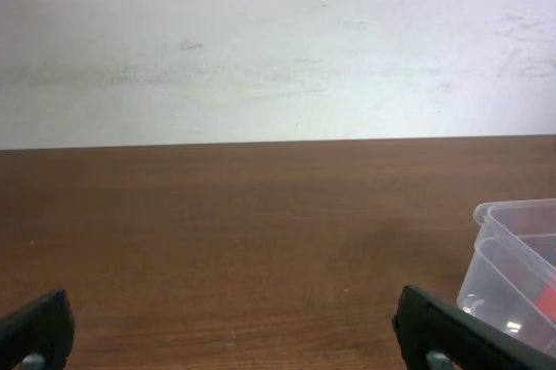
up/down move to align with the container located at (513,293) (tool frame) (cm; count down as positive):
10.2
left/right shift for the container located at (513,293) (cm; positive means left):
-19.9
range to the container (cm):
23.9
